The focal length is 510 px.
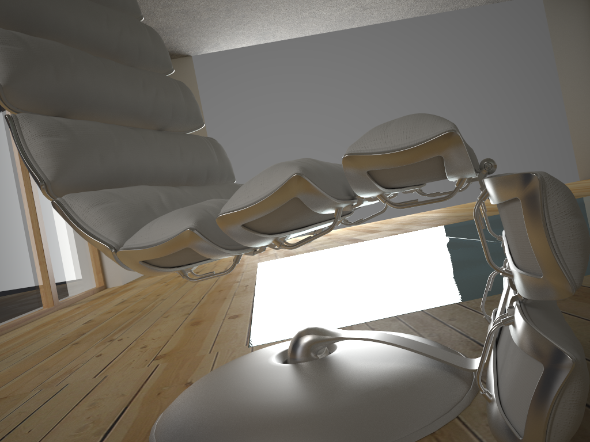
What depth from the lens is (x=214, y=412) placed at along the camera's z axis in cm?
74

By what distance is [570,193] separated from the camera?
50 cm

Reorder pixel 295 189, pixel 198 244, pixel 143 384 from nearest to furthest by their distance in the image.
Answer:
pixel 295 189 < pixel 198 244 < pixel 143 384

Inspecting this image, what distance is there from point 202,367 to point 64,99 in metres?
0.66

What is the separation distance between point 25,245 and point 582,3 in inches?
278

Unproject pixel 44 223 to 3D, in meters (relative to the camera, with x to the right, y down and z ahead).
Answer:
(-1.59, 0.11, 3.23)

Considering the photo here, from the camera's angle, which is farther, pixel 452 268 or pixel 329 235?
pixel 329 235

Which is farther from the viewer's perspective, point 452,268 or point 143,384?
point 452,268

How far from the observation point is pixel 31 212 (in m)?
3.09

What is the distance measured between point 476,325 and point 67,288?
3.01m

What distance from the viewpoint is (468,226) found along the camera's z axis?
10.8ft

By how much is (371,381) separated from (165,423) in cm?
33

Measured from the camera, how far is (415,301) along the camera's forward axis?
1410 mm

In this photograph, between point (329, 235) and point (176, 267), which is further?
point (329, 235)

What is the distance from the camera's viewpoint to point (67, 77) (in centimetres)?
82

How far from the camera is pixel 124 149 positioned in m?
0.82

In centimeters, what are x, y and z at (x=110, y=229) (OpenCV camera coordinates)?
(-24, 3, 67)

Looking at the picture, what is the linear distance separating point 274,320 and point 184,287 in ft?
5.22

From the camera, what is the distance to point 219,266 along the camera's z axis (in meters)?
4.12

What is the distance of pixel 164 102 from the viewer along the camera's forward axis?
1.06 metres

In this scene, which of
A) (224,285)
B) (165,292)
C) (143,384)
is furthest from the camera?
(165,292)

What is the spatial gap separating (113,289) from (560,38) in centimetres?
619

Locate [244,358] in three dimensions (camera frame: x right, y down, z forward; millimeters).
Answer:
(-94, 285, 951)
